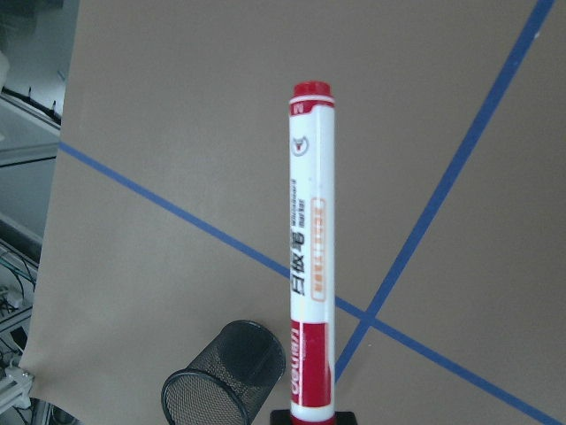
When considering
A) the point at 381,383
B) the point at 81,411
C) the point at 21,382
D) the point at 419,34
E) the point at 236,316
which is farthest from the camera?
the point at 81,411

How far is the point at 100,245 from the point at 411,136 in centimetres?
37.4

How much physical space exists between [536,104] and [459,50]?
6.8 cm

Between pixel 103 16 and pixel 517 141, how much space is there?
39.3 centimetres

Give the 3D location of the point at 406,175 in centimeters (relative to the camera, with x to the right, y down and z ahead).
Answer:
(10.4, -3.2, 34.6)

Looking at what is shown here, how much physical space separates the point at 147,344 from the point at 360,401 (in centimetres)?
26.3

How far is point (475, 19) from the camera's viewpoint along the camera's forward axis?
11.71 inches

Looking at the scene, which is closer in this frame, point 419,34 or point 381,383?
point 419,34

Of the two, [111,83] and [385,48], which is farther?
[111,83]

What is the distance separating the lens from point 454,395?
385mm

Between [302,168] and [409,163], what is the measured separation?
0.243m

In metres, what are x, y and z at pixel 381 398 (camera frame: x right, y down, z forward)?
(0.099, 0.186, 0.414)

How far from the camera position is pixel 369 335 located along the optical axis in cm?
39.9

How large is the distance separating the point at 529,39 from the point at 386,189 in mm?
148

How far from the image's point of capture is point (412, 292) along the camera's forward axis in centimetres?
37.2

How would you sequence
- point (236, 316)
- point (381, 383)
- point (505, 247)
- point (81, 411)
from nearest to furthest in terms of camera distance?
point (505, 247) < point (381, 383) < point (236, 316) < point (81, 411)

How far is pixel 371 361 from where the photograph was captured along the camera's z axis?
406 mm

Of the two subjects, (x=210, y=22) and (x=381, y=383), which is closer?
(x=210, y=22)

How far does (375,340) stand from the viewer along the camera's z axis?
0.398m

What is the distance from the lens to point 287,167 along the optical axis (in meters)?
0.382

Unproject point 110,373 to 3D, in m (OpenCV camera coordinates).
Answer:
(-0.232, 0.213, 0.551)

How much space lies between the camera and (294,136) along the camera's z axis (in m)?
0.123

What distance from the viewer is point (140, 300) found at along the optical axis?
491mm
